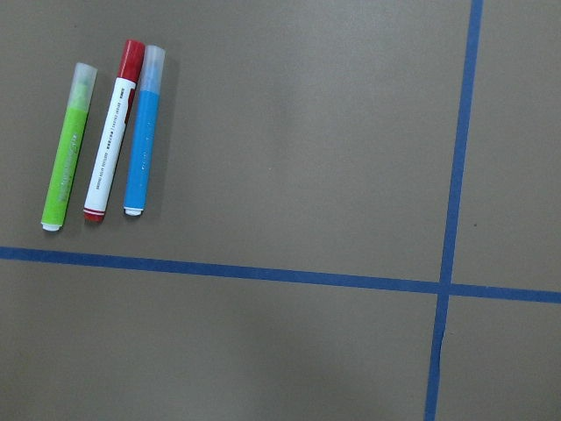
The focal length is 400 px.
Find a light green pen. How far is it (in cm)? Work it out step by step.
Position in the image: (84, 74)
Edges: (50, 231), (87, 65)
Size in the image = √((87 − 50)² + (231 − 65)²) = 170 px
True size ≈ 13.5 cm
Depth = focal length × true size ÷ size in the image = 400 × 13.5 ÷ 170 = 31.8 cm
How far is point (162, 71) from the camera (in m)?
0.329
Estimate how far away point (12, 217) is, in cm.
32.6
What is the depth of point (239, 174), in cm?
33.6
